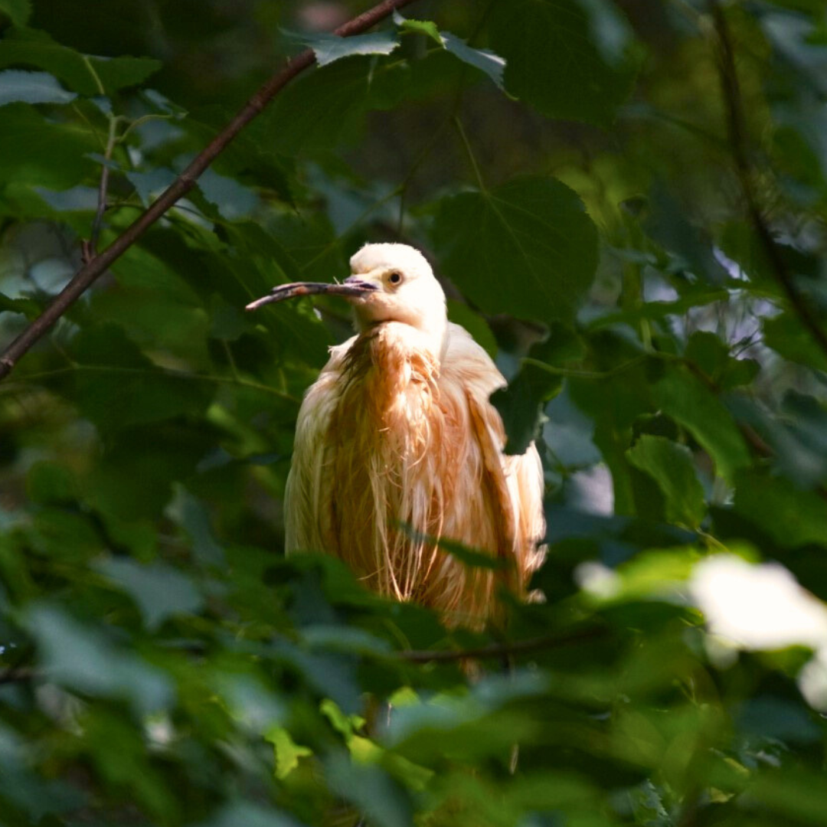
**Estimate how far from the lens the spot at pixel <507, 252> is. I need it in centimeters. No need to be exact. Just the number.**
151

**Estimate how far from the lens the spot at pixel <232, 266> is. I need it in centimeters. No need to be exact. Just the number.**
153

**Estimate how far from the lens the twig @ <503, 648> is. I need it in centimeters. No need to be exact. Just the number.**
102

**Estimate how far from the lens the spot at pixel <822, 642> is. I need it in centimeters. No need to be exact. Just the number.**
94

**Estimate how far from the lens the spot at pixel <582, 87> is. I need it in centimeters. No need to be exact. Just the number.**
142

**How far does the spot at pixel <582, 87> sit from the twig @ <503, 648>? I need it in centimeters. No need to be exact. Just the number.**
55

